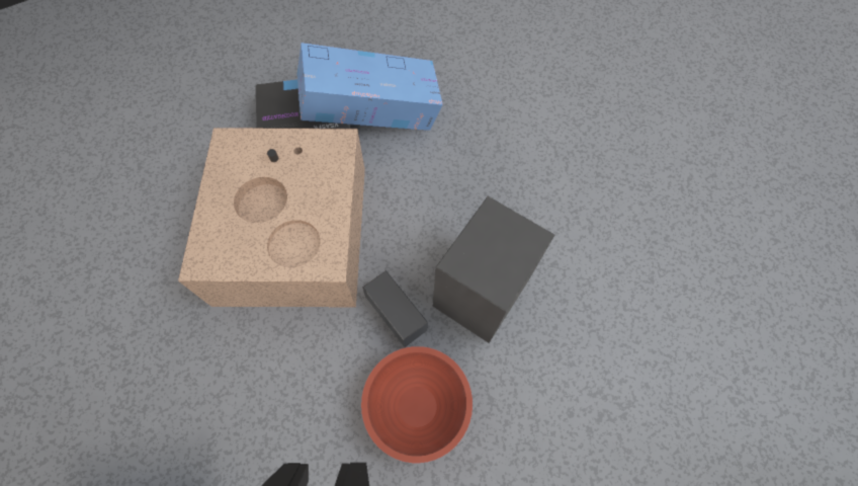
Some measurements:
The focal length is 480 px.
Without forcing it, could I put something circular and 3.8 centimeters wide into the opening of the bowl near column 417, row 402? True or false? true
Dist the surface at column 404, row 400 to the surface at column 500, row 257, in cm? 14.9
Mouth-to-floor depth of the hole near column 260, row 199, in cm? 1.2
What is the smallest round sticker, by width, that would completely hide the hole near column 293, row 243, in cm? 4.3
